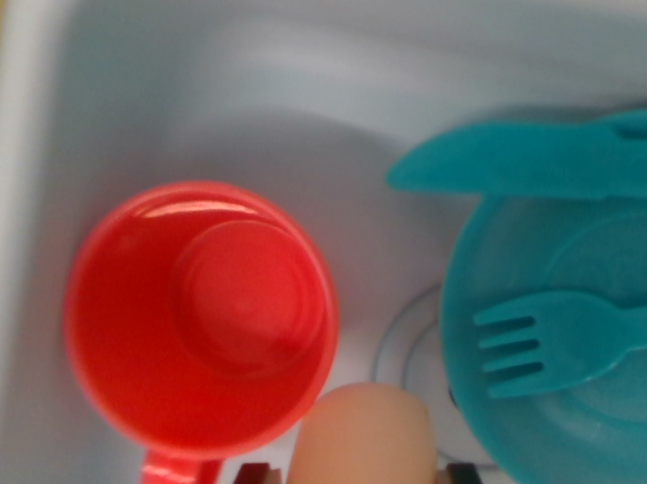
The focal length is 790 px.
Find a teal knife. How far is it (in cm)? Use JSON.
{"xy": [575, 158], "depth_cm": 18.4}
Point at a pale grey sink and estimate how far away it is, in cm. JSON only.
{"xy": [200, 48], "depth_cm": 19.0}
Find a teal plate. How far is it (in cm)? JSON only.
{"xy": [633, 422], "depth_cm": 19.3}
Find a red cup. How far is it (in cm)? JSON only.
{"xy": [200, 319], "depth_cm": 20.6}
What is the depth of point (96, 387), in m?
0.170
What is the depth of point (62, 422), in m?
0.180
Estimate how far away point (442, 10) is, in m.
0.159
